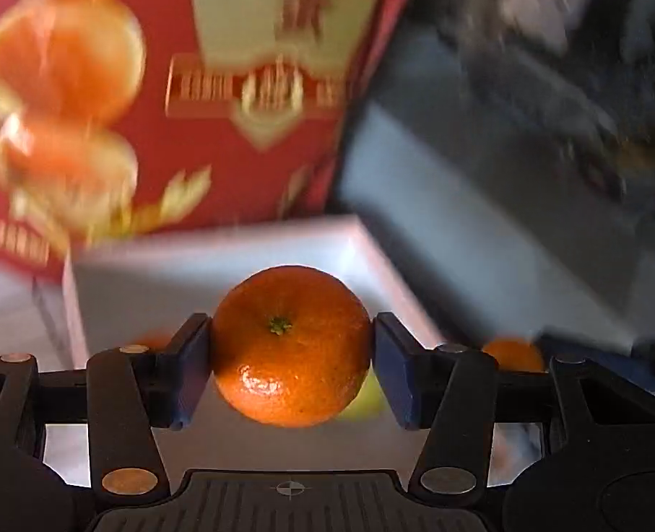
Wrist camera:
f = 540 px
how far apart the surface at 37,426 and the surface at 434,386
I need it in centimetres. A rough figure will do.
7
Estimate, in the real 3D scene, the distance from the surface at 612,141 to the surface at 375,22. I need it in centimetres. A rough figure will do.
16
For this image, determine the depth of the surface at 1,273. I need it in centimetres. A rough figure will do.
32
